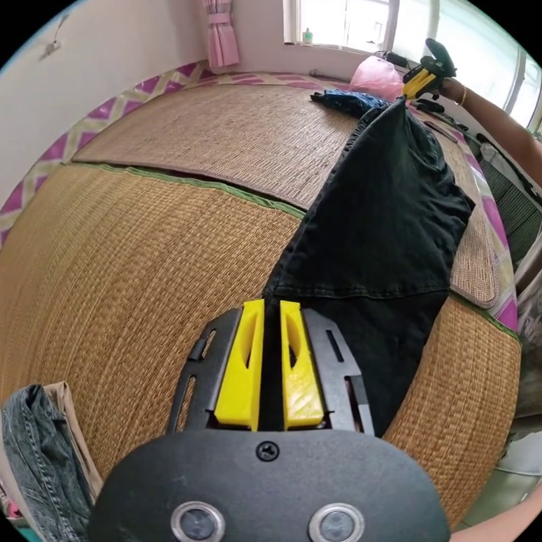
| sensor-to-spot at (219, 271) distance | 32.2 centimetres. |
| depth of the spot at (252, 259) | 33.0 centimetres. |
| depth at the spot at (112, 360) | 25.7 centimetres. |
